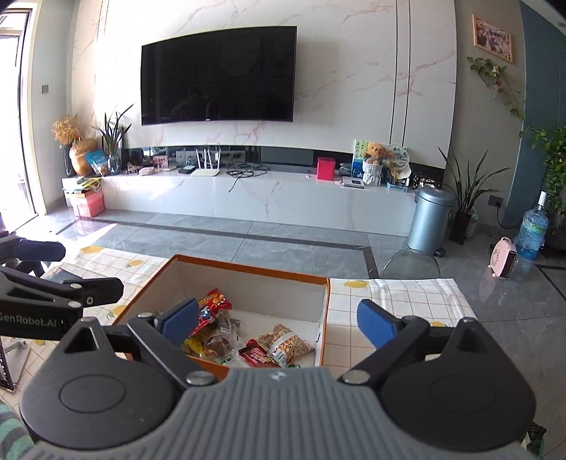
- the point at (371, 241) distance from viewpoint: 163.9 centimeters.
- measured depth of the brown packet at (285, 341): 38.4 centimeters.
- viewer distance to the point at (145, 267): 62.1 centimeters.
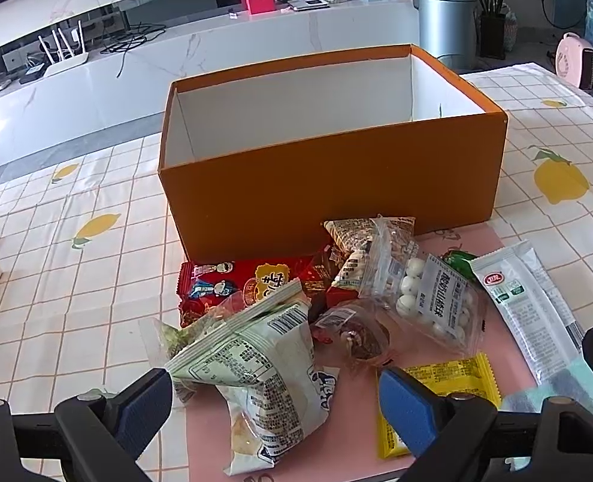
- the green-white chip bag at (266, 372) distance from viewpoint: 23.4 centimeters.
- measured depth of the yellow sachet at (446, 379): 28.8 centimeters.
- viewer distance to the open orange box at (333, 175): 34.7 centimeters.
